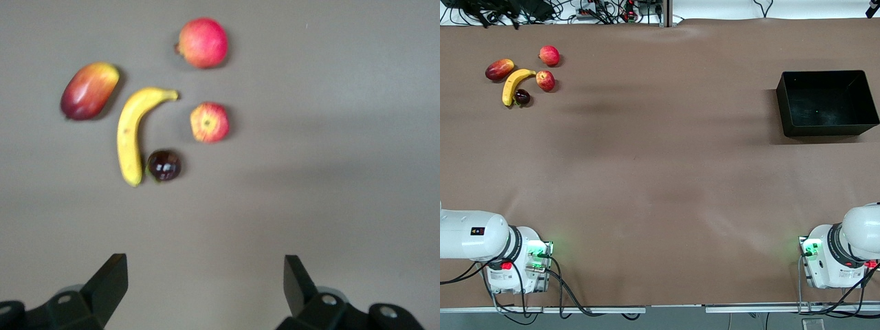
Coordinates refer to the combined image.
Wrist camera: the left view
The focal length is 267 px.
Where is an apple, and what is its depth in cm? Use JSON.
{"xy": [210, 122], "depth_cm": 43.8}
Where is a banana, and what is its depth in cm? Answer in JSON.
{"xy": [133, 131], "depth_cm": 47.4}
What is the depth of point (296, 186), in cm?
52.0
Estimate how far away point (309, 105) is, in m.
0.49
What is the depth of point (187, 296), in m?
0.58
